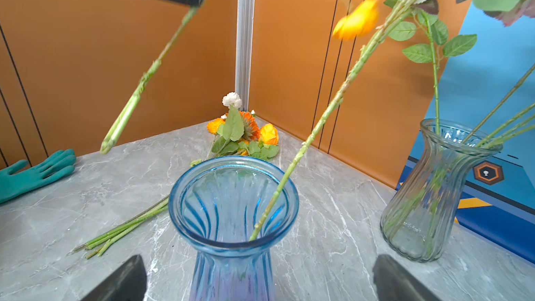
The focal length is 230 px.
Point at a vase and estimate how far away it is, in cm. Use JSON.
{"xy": [419, 212], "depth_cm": 38.8}
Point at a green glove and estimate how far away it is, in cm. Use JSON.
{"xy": [5, 184], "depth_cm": 46.2}
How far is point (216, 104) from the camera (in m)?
0.900
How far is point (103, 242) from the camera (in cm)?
38.5
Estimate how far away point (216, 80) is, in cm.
86.1
